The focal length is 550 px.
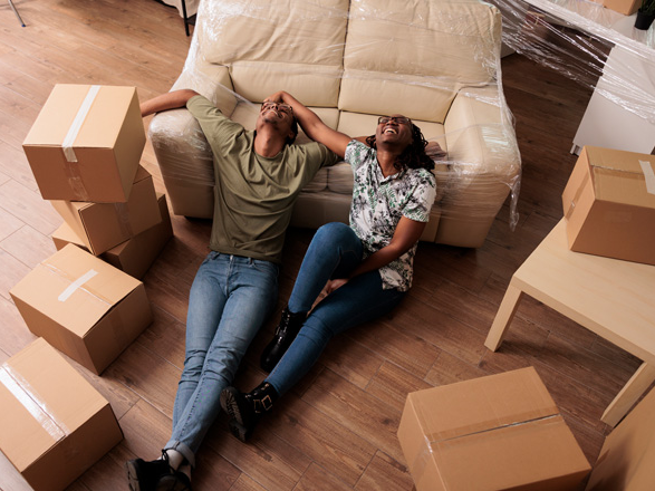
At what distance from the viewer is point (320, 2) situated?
2275mm

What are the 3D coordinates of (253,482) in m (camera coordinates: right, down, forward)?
(-0.21, 0.69, 1.60)

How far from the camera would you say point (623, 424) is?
1.54 meters

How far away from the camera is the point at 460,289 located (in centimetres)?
217

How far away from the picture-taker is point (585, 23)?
86.9 inches

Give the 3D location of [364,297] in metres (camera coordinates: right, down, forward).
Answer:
(0.13, 0.18, 1.89)

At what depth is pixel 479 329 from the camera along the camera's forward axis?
6.67 feet

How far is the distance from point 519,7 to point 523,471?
5.93 feet

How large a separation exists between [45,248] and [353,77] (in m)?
1.43

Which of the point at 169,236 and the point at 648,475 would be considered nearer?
the point at 648,475

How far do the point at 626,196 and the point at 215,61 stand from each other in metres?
1.64

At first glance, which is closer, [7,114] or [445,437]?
[445,437]

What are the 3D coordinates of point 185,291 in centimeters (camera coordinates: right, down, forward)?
(-54, 18, 208)

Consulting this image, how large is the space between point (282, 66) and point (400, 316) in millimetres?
1140

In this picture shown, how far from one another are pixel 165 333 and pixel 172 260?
349 millimetres

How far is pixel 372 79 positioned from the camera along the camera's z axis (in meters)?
2.29

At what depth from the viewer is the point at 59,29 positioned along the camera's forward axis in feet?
11.3

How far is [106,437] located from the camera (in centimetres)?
159

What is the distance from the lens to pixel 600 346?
2.01 m

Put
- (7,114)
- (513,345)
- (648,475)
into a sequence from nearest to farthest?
(648,475) < (513,345) < (7,114)

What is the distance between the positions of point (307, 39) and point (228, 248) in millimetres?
968

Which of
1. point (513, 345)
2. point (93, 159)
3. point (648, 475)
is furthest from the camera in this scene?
point (513, 345)

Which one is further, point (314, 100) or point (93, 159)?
point (314, 100)
